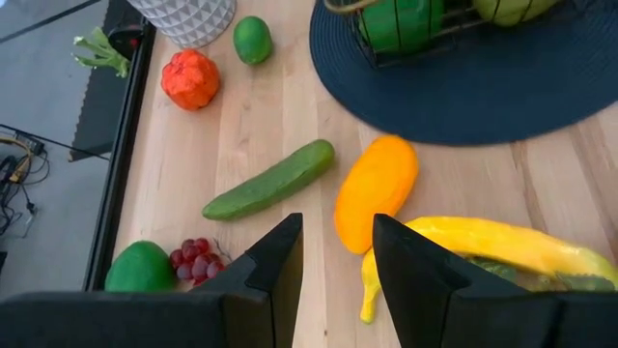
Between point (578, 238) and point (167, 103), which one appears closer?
point (578, 238)

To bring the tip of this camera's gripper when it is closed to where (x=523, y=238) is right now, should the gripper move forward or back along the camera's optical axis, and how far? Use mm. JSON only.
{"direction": "forward", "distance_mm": 126}

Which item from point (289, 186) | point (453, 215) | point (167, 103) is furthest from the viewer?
point (167, 103)

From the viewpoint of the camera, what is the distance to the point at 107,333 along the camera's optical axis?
1.45 inches

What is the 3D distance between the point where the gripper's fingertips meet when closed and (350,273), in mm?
208

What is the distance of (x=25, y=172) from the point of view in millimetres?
2091

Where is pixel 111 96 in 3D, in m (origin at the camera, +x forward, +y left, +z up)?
(1.960, 1.263, 0.510)

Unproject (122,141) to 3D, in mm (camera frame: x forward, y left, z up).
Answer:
(463, 282, 53)

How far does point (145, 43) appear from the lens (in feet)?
1.734

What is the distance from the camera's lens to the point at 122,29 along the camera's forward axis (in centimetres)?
52.6

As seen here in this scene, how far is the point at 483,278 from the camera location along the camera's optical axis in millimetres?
62

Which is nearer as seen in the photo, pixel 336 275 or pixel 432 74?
pixel 336 275

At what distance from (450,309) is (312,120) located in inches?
13.03

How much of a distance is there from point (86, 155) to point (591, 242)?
2.342m

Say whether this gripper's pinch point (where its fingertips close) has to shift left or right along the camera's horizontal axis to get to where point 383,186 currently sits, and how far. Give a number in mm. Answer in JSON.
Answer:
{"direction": "right", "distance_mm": 52}

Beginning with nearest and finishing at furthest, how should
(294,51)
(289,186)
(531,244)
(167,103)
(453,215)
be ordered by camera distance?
(531,244), (453,215), (289,186), (294,51), (167,103)

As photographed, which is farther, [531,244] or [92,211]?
[92,211]

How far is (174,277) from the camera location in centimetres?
35.3

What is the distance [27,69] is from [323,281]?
3420 mm

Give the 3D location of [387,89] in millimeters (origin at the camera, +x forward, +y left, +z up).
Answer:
(350, -85, 98)

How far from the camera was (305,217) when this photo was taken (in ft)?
1.110

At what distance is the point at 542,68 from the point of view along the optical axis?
29.9 cm

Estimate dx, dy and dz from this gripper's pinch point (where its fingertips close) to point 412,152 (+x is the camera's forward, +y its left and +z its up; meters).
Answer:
(0.178, -0.083, 0.042)

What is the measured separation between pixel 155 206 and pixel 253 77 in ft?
0.721

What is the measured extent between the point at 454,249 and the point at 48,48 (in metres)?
3.445

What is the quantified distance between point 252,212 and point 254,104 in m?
0.155

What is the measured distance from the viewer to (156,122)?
475 mm
